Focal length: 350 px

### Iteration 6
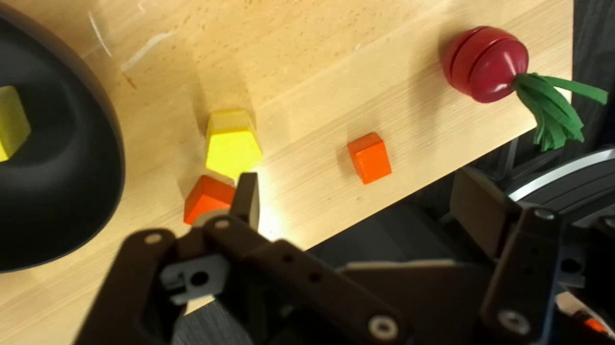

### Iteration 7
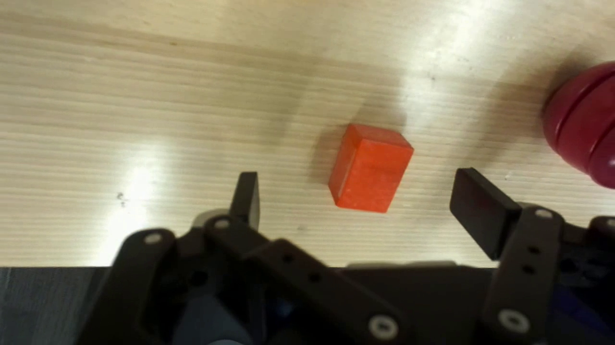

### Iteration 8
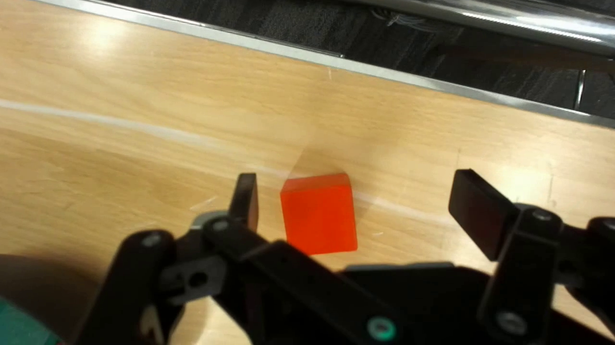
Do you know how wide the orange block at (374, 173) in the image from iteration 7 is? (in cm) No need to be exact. Looks like 4 cm.
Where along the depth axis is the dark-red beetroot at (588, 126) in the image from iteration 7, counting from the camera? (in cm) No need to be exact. I'd estimate 17 cm.
